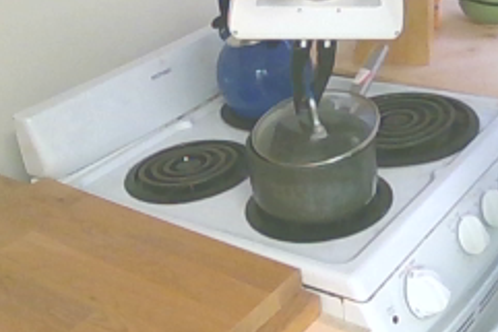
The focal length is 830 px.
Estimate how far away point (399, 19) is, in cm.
95.1
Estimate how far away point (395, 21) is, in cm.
95.3
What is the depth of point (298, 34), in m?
0.94
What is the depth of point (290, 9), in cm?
93.1
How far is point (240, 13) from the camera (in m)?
0.92
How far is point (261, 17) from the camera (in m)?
0.93
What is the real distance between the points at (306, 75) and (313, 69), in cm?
1.0
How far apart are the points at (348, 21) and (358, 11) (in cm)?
1.7
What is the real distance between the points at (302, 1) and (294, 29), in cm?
3.4
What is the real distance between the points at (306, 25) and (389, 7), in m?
0.10
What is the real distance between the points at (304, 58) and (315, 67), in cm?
2.5
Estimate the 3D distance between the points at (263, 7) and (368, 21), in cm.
12.2
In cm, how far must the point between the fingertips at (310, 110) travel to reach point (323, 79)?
4.8
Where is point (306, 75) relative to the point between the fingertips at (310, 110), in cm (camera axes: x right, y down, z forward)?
-0.5, -4.1, -3.2
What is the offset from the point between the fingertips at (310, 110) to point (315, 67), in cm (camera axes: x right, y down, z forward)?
0.5, -5.1, -2.1
